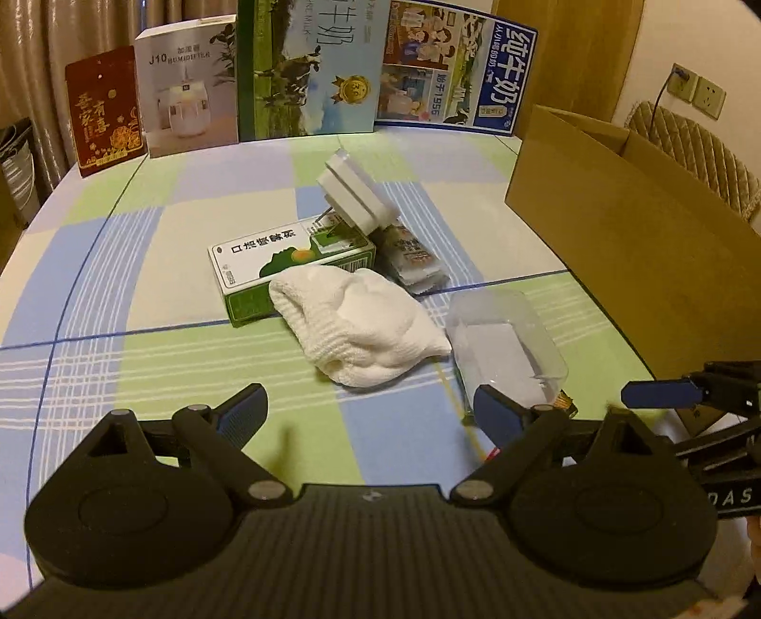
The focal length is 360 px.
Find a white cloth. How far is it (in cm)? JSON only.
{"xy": [355, 325], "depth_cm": 19.6}
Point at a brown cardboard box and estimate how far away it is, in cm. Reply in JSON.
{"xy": [661, 254], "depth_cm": 20.8}
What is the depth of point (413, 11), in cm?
39.1
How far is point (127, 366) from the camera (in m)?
0.196
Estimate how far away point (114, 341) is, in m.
0.207
